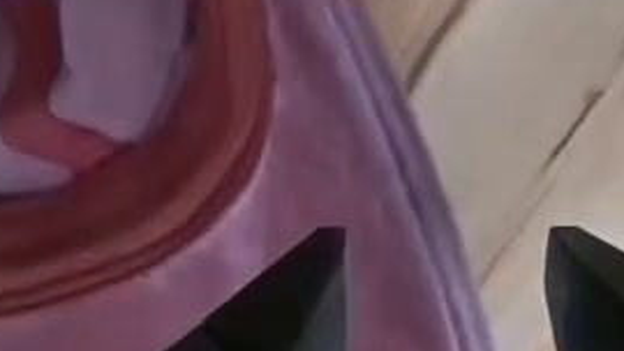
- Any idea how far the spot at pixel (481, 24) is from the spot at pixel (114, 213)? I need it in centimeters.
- Around 8.8 cm
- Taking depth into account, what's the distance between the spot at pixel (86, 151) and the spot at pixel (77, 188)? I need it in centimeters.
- Around 0.9 cm
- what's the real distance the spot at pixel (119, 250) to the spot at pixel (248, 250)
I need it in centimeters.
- Around 2.8 cm
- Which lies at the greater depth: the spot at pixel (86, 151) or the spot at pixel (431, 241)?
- The spot at pixel (86, 151)
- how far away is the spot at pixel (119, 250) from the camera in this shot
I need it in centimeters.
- Around 16.6 cm
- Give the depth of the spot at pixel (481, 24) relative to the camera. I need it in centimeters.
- Around 15.4 cm
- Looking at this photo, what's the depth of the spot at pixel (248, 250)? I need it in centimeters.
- Around 16.2 cm
